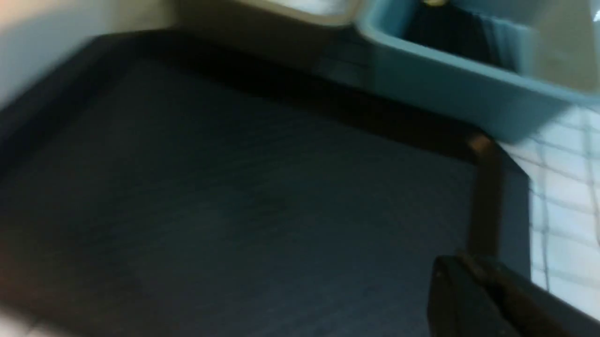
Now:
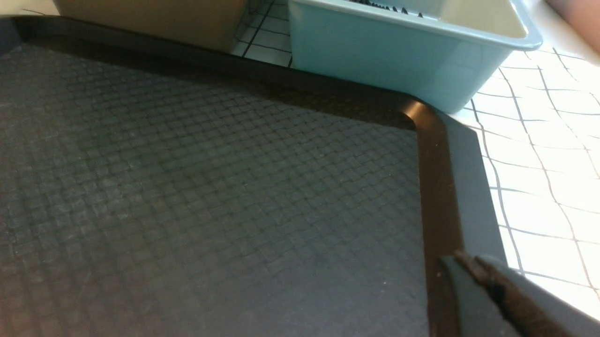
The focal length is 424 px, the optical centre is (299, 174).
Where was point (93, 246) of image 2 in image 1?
[199, 255]
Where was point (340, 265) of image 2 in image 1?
[388, 293]
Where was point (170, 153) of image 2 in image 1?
[257, 174]
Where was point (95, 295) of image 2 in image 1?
[201, 296]
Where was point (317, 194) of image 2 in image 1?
[376, 224]
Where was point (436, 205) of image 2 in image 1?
[480, 249]
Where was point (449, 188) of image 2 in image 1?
[494, 236]
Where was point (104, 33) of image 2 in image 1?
[207, 51]
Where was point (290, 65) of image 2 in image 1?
[369, 88]
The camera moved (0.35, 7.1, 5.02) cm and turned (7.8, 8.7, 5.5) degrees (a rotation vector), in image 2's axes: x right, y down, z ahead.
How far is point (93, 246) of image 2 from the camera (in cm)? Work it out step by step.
Same point in image 1: (199, 255)
Lens distortion: small
With the camera's turn undone = (199, 255) rotated by (-7.8, -8.7, -5.5) degrees = (135, 336)
Shift in y = 336 - 246 = 90 px
Pixels from centre = 336 - 174 = 162 px
Depth = (focal length · move down - pixels from centre · move ahead) / shift = (424 · 7.1 - 162 · 5.02) / 90 = (3010.4 - 813.24) / 90 = 2197.16 / 90 = 24.4 cm
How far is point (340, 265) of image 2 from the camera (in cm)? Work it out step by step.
Same point in image 1: (388, 293)
Lens distortion: small
With the camera's turn undone = (388, 293) rotated by (-7.8, -8.7, -5.5) degrees = (339, 348)
Shift in y = 348 - 265 = 83 px
Pixels from centre = 348 - 174 = 174 px
Depth = (focal length · move down - pixels from centre · move ahead) / shift = (424 · 7.1 - 174 · 5.02) / 83 = (3010.4 - 873.48) / 83 = 2136.92 / 83 = 25.7 cm
